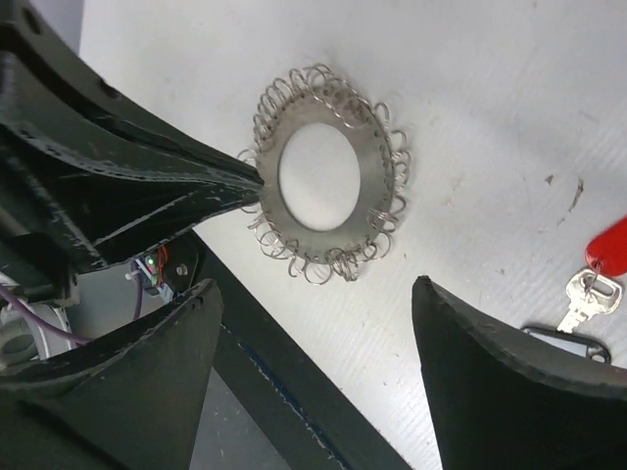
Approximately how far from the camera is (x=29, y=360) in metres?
0.832

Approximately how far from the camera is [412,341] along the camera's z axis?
12.19 inches

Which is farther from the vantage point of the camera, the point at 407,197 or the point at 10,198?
the point at 407,197

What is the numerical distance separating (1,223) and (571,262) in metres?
0.268

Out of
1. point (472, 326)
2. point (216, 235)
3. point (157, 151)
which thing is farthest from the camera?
point (216, 235)

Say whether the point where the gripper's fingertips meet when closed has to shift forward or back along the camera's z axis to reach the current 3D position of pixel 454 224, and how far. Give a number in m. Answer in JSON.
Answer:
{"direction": "forward", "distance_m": 0.125}

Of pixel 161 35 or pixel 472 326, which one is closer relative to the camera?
pixel 472 326

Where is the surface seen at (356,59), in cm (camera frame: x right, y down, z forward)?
(3.1, -12.6, 30.3)

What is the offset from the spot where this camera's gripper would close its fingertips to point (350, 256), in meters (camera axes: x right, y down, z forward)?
(0.028, -0.002, 0.186)

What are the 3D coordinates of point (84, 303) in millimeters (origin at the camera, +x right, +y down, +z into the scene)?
(-394, 117, 728)

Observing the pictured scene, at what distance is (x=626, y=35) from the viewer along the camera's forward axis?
0.202 metres

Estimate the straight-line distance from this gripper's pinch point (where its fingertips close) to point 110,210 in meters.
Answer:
0.088

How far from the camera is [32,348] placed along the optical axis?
32.59 inches

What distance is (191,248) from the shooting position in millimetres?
480

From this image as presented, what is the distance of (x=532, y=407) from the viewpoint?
65 millimetres

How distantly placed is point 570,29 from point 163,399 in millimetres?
252

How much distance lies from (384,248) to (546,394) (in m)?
0.253

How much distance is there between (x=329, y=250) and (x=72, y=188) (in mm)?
220

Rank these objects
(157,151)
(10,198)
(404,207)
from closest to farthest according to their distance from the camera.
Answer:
(10,198) < (157,151) < (404,207)

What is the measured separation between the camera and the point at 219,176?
19.2cm

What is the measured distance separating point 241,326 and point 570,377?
15.88 inches

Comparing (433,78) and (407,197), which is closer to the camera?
(433,78)

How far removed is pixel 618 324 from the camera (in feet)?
0.730

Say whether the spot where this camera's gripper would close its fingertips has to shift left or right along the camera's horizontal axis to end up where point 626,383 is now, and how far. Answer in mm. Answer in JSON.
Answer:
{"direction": "right", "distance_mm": 45}

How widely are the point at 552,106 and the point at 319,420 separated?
1.031 ft

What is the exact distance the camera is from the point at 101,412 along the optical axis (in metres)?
0.068

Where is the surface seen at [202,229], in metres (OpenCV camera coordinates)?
(-0.121, -0.006, 0.463)
